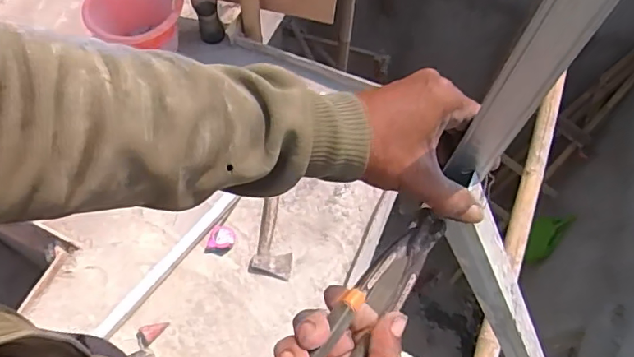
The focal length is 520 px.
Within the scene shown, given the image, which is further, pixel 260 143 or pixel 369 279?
pixel 369 279

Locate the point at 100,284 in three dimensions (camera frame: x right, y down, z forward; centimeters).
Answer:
(-55.1, 26.9, 133.2)

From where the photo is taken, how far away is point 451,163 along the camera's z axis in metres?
0.41

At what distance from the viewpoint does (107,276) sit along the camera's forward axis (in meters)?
1.35

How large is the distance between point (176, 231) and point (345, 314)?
1155 millimetres

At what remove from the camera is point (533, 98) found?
0.33 metres

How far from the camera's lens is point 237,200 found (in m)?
1.44

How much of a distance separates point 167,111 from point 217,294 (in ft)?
3.69

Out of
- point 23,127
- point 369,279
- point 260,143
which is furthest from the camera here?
point 369,279

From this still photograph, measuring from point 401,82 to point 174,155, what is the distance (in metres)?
0.18

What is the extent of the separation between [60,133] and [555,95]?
67.61 inches

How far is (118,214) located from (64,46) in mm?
1286

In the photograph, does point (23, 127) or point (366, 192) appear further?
point (366, 192)

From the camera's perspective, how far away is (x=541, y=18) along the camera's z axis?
0.28m

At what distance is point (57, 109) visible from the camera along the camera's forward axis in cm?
25.7

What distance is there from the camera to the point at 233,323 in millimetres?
1309

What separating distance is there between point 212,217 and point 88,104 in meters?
1.17

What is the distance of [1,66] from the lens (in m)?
0.24

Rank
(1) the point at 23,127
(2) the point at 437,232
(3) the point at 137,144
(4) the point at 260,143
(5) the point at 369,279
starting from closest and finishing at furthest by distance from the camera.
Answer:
(1) the point at 23,127
(3) the point at 137,144
(4) the point at 260,143
(5) the point at 369,279
(2) the point at 437,232

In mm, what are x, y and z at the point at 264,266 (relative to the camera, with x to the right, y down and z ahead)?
(-140, 232, 1389)

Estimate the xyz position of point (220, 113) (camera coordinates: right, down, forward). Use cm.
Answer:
(-5.7, -3.8, 30.9)

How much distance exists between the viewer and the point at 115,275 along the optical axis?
4.425ft

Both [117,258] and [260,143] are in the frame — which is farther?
[117,258]
